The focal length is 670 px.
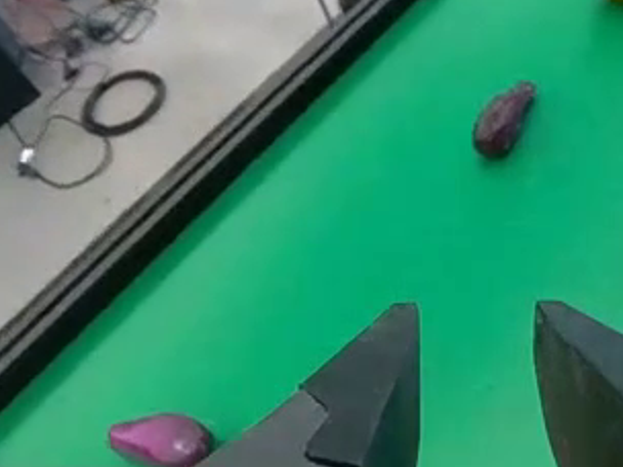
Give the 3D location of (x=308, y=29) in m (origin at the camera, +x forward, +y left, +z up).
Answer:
(2.084, 0.004, 0.634)

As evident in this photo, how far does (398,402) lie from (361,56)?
1.313 ft

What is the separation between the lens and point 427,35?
44.1 centimetres

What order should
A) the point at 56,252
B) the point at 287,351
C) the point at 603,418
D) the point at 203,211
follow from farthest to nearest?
the point at 56,252 > the point at 203,211 > the point at 287,351 > the point at 603,418

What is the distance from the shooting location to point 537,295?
293 mm

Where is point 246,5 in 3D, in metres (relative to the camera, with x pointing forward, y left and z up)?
(2.302, 0.211, 0.775)

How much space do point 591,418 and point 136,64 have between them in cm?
237.4

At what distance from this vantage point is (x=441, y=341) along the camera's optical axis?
0.975ft

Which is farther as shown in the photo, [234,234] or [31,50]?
[31,50]

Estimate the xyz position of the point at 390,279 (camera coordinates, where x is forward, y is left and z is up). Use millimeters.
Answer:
(329, -40, -23)

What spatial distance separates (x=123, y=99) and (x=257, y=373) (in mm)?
1994

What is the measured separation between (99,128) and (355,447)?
2.179m

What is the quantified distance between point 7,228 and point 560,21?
6.098 feet

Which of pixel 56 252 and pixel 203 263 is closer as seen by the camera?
pixel 203 263

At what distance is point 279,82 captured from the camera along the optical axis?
436 mm

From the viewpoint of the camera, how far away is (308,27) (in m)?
2.093

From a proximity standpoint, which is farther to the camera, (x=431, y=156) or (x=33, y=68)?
(x=33, y=68)

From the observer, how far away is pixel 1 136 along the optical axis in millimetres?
2300

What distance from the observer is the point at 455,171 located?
358mm

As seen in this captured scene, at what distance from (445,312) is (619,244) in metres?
0.087

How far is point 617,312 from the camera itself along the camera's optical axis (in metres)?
0.273

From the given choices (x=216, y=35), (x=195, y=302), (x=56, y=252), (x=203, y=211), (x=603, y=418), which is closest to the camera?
(x=603, y=418)

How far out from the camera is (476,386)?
277 millimetres
